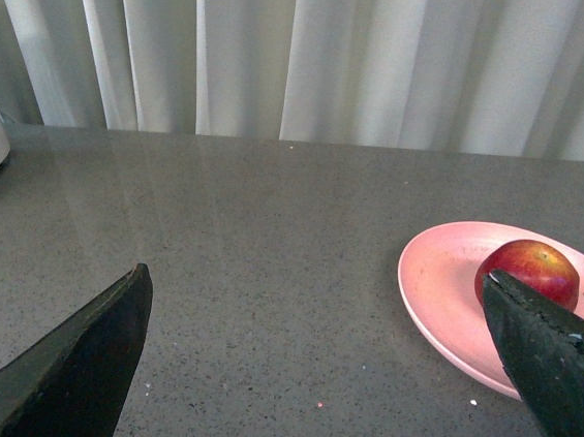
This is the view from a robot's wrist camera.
The forward offset of the plate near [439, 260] from the gripper's fingertips along the gripper's pointing direction is 28.6cm.
I need to move sideways to line up with the apple, and the move is 21.7cm to the right.
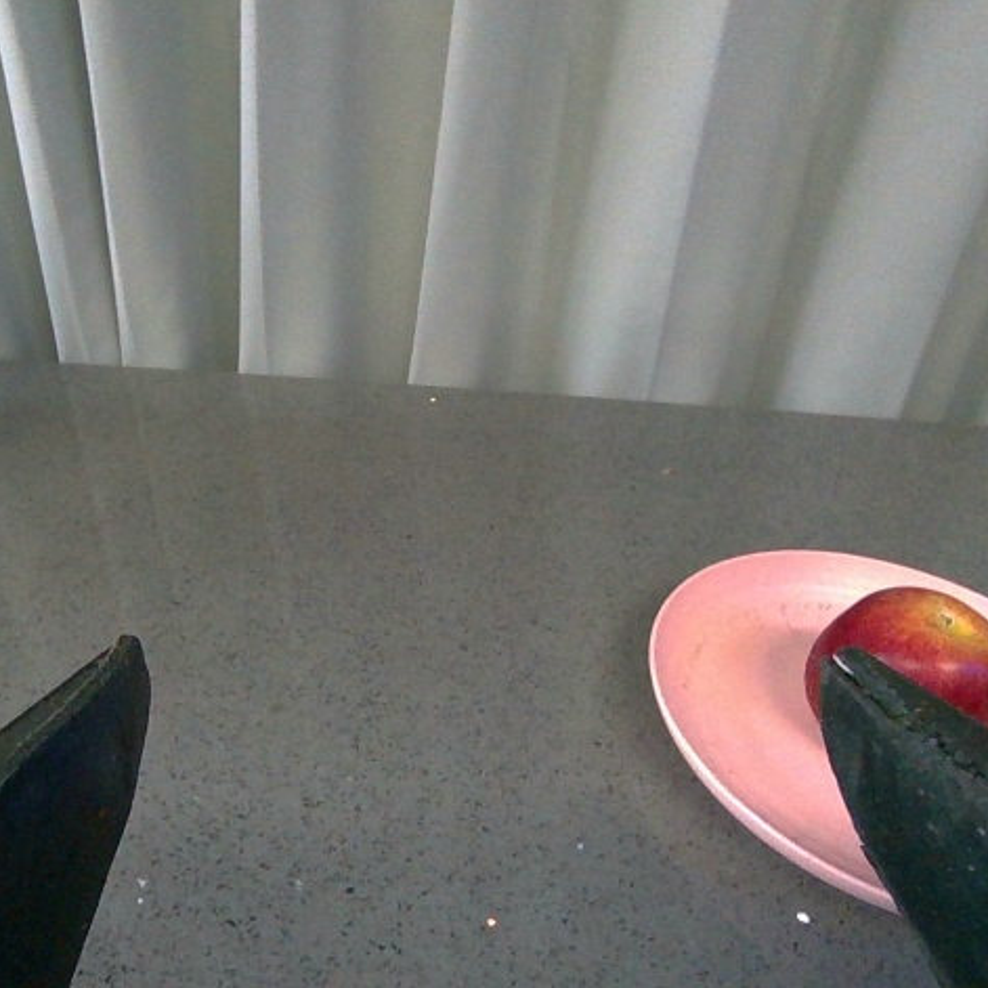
The forward offset of the plate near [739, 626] from the gripper's fingertips along the gripper's pointing direction is 28.9cm.
I need to move sideways to line up with the apple, and the move is 22.0cm to the right.
